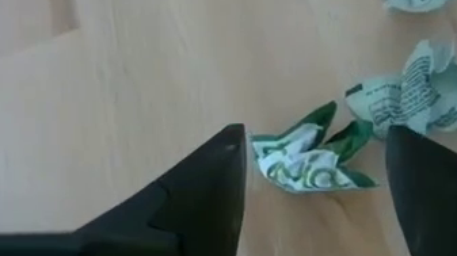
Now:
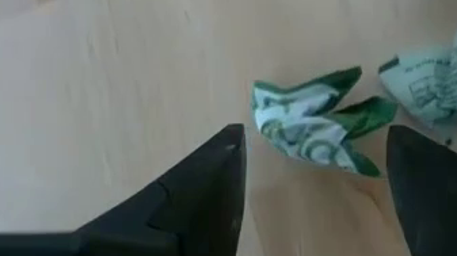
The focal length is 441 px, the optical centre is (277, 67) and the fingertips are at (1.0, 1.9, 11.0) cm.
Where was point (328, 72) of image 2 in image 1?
[310, 111]
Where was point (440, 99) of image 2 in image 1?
[393, 117]
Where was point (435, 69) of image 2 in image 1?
[390, 92]
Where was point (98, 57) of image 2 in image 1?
[107, 83]
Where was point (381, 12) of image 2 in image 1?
[347, 48]
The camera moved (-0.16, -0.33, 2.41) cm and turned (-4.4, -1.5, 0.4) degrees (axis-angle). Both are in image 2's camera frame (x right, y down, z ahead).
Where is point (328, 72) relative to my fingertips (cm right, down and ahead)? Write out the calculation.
In image 1: (310, 111)
Lens distortion: too large to triangulate
Estimated depth: about 12.6 cm
Right of the camera = (x - centre x) * depth / focal length = (328 - 277) * 12.6 / 441 = 1.5 cm
Down from the camera = (y - centre y) * depth / focal length = (72 - 67) * 12.6 / 441 = 0.1 cm
From the fingertips = (right, down, depth) - fingertips = (1.5, 0.1, 12.6) - (1.0, 1.9, 11.0) = (0.5, -1.8, 1.6) cm
Is that point where the fingertips would close? no
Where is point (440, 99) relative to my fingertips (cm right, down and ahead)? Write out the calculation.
In image 1: (393, 117)
Lens distortion: small
With the camera's turn undone = (393, 117) rotated by (4.4, 1.5, -0.4) degrees = (405, 82)
Disparity in x = 405 - 440 = -35 px
Pixels from centre = 405 - 277 = 128 px
Depth = (focal length * move right - pixels from centre * move ahead) / disparity = (441 * (-0.16) - 128 * 2.41) / (-35) = (-70.56 - 308.48) / (-35) = -379.04 / (-35) = 10.8 cm
Right of the camera = (x - centre x) * depth / focal length = (440 - 277) * 10.8 / 441 = 4.0 cm
Down from the camera = (y - centre y) * depth / focal length = (99 - 67) * 10.8 / 441 = 0.8 cm
From the fingertips = (right, down, depth) - fingertips = (4.0, 0.8, 10.8) - (1.0, 1.9, 11.0) = (3.0, -1.1, -0.2) cm
Is that point where the fingertips would close? maybe
